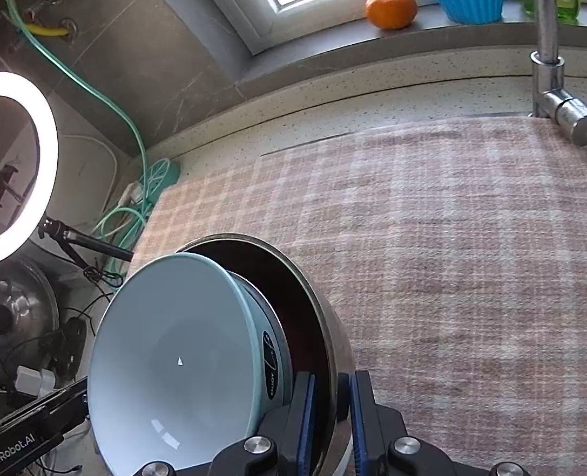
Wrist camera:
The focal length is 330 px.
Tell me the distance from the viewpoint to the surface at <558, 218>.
about 8.5 in
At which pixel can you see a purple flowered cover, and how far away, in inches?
I don't see any purple flowered cover in this image.
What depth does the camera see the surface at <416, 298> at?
about 9.6 in
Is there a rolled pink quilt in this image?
no
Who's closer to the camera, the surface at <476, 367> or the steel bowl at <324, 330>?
the steel bowl at <324, 330>
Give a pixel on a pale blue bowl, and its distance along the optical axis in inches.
<179, 363>, 5.6 in
